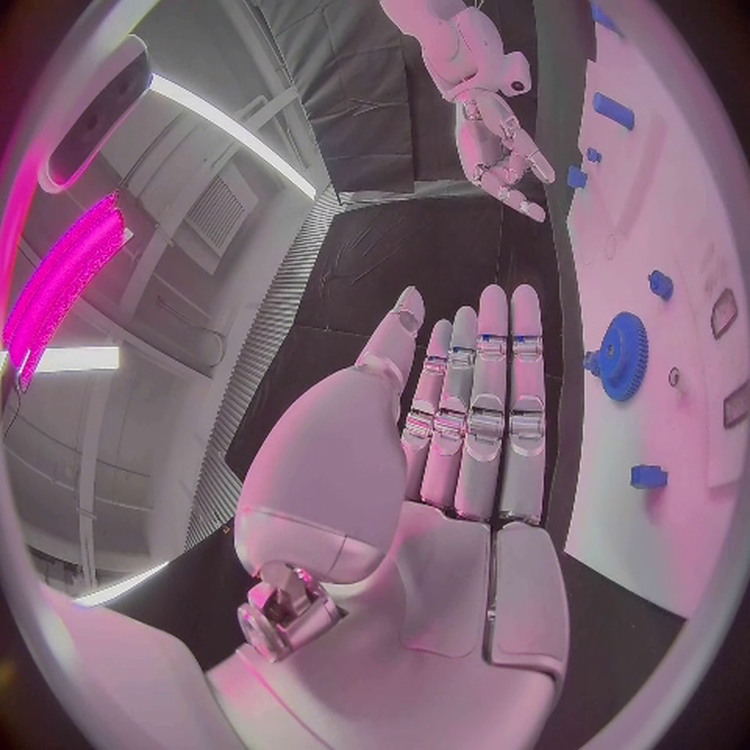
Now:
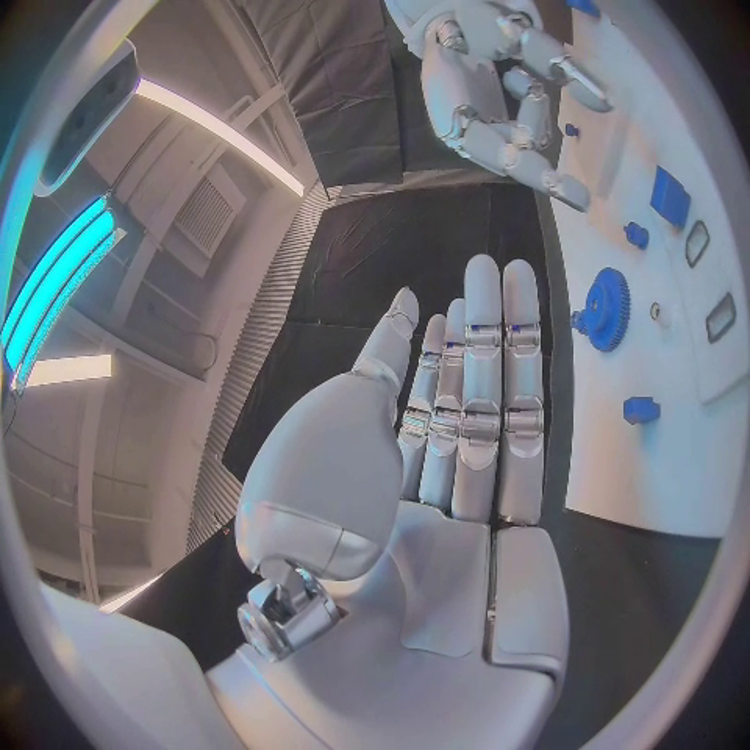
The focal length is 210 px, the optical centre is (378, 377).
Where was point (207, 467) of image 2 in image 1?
[209, 464]
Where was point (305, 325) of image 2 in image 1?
[312, 330]
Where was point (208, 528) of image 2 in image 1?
[209, 525]
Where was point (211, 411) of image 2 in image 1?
[216, 408]
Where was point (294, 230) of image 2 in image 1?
[305, 233]
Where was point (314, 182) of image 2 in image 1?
[326, 186]
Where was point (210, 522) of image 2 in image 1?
[210, 518]
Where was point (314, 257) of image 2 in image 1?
[324, 261]
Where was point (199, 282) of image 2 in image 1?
[208, 279]
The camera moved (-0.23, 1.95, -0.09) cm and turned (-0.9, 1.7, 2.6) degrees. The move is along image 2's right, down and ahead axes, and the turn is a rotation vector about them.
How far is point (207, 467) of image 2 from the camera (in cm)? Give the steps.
In image 1: (209, 464)
Lens distortion: too large to triangulate
Depth by eye ≈ 120.5 cm
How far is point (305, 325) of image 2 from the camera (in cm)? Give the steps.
In image 1: (312, 330)
Lens distortion: too large to triangulate
Depth by eye ≈ 107.4 cm
